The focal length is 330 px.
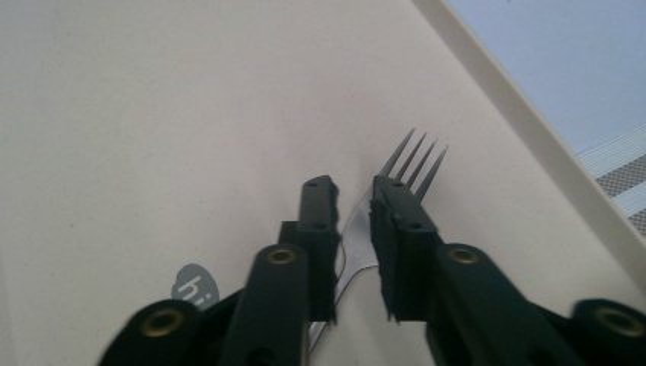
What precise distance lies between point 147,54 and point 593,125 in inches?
10.00

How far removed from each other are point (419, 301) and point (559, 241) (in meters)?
0.12

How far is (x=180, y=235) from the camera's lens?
0.15m

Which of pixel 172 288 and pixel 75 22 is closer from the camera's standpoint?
pixel 172 288

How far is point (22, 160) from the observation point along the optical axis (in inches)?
6.18

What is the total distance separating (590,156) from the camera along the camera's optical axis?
17.7 cm

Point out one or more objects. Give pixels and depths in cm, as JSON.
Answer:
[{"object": "fork", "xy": [357, 243], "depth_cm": 15.0}, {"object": "tray", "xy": [153, 115], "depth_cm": 17.0}]

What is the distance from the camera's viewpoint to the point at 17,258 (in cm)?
14.1

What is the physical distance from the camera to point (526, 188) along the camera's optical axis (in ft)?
0.54

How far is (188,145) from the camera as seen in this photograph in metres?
0.17

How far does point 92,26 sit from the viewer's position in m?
0.19

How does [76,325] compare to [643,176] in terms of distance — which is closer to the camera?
[76,325]

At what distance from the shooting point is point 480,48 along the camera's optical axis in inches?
7.13

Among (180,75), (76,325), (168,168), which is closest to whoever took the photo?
(76,325)

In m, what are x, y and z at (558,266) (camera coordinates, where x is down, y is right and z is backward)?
(0.038, 0.109, -0.151)

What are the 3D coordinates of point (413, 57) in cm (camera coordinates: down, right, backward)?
(-7.4, 5.3, -19.4)

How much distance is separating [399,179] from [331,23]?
0.350 ft

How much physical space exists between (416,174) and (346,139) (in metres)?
0.04
